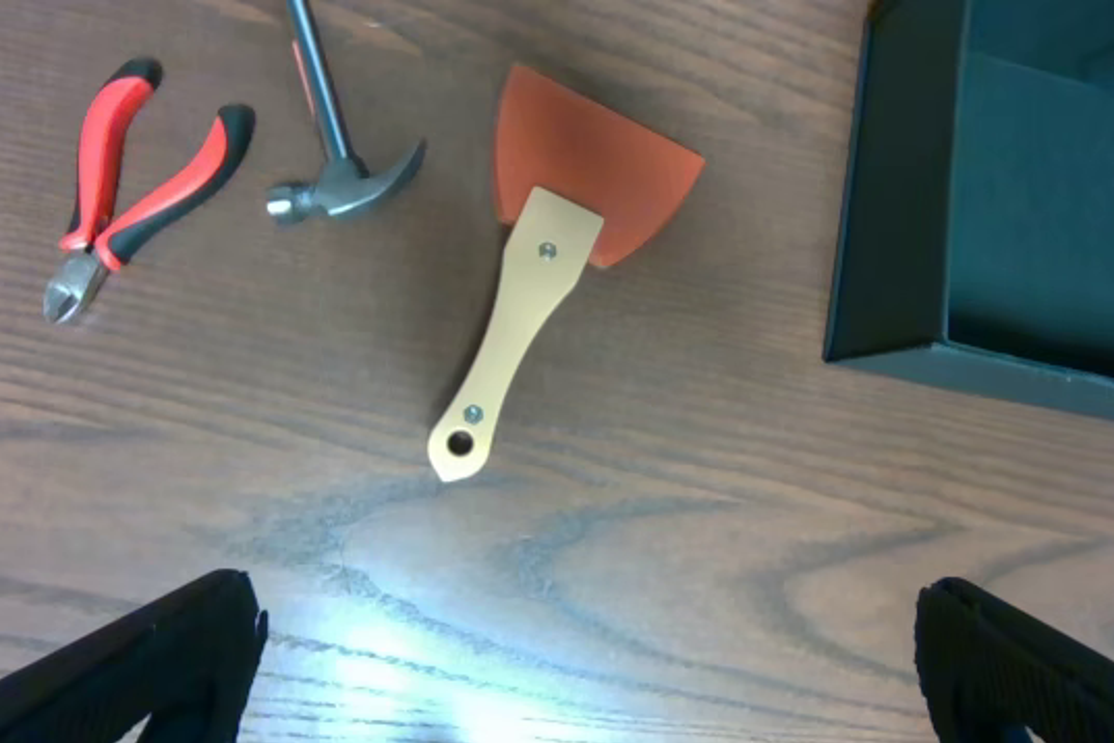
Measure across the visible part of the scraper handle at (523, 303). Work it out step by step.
True span ≈ 12.7 cm
Edges: (442, 477), (570, 203)
Apparent span = √((570 − 442)² + (477 − 203)²) = 302 px
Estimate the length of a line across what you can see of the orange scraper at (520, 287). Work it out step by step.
True span ≈ 17.4 cm
Edges: (431, 464), (610, 112)
Apparent span = √((610 − 431)² + (464 − 112)²) = 395 px
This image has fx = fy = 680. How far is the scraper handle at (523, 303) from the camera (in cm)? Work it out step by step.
Distance from the camera = focal length × true span / apparent span = 680 × 12.7 / 302 = 28.6 cm
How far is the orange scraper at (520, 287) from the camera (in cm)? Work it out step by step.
Distance from the camera = focal length × true span / apparent span = 680 × 17.4 / 395 = 30.0 cm
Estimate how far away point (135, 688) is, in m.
0.07
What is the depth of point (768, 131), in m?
0.33
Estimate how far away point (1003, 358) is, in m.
0.24
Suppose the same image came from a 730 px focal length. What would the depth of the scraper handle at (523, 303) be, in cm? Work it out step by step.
Distance from the camera = focal length × true span / apparent span = 730 × 12.7 / 302 = 30.7 cm
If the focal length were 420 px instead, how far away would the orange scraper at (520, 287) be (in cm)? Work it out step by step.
Distance from the camera = focal length × true span / apparent span = 420 × 17.4 / 395 = 18.5 cm
